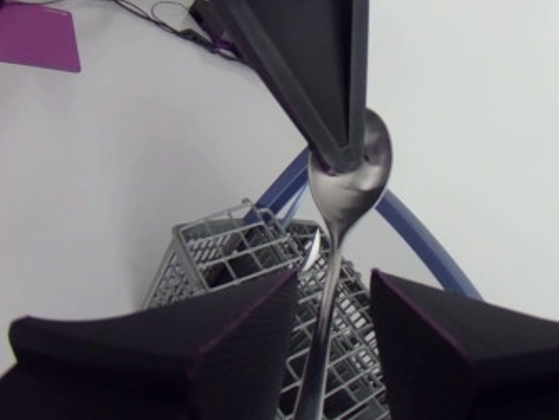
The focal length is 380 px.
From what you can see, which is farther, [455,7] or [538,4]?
[455,7]

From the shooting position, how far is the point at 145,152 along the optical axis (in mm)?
480

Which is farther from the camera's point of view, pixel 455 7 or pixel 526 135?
pixel 455 7

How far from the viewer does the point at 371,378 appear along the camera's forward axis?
0.771 ft

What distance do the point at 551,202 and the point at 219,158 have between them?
0.574 meters

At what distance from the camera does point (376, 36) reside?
0.787m

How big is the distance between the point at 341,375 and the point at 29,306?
24.4cm

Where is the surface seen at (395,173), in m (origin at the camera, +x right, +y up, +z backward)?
(0.243, 0.075, -0.775)

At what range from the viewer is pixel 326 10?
0.335 feet

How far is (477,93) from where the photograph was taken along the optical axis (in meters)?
0.639

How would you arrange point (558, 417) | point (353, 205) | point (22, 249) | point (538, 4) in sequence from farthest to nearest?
point (538, 4)
point (22, 249)
point (353, 205)
point (558, 417)

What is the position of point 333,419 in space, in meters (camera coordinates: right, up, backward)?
(0.027, -0.123, -0.199)

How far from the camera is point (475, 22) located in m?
0.624

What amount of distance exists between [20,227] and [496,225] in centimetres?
72.2

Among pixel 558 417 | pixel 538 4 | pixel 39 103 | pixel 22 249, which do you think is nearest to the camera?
pixel 558 417

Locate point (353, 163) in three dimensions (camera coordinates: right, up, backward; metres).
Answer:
(0.024, 0.015, -0.123)

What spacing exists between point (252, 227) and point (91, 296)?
159 mm

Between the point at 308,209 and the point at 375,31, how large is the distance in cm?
47.9

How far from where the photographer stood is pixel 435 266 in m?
0.187

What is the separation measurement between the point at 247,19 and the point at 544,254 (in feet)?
2.247

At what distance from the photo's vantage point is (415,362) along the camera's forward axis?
0.066 meters

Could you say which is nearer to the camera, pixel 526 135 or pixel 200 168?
pixel 200 168

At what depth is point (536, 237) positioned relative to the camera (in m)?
0.574
